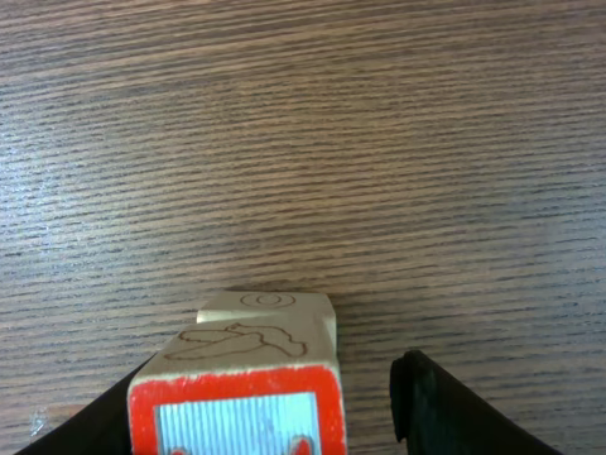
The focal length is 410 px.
Operator: What's the approach-axis offset to the pale wooden cube near (236,303) from the fingertips, in cm? Return JSON.
Robot: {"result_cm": 1.0}
Operator: The pale wooden cube near (236,303) is on the left or the right of the end effector? Return JSON.
Robot: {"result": "left"}
Operator: What vertical correction in the tool frame aligns the tool tip with the pale wooden cube near (236,303), in cm? Return JSON. Use signs: + is up.
Robot: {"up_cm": 1.2}
